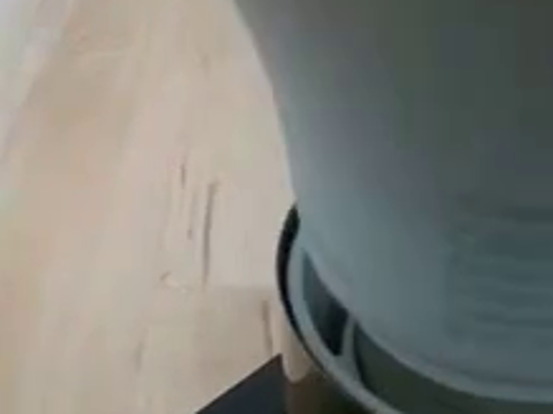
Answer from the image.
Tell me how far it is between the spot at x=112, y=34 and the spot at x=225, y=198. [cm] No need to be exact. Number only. 9
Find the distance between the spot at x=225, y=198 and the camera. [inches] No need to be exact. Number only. 8
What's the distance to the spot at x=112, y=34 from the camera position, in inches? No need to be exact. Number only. 11
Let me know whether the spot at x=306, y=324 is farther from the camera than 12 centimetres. no
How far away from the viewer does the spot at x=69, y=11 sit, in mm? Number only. 284
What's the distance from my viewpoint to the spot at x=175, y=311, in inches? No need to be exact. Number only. 7
